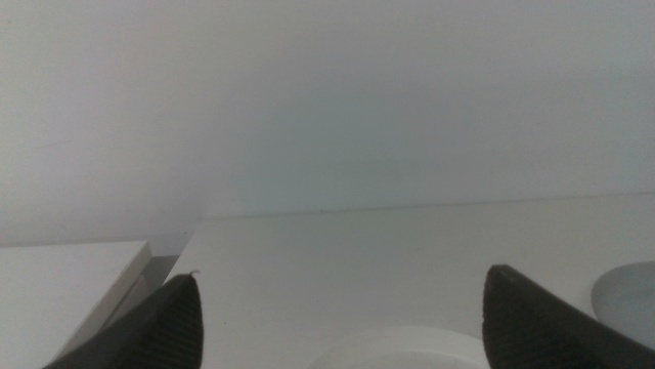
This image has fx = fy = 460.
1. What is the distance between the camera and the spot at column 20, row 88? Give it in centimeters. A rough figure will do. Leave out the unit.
61
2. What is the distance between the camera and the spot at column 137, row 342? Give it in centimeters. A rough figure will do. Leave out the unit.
9
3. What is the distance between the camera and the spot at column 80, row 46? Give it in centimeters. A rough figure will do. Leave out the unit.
59
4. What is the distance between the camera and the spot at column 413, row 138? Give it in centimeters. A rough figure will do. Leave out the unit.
63
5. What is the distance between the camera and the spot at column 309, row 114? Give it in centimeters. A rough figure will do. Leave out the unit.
62
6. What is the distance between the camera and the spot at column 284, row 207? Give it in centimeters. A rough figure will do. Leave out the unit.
67
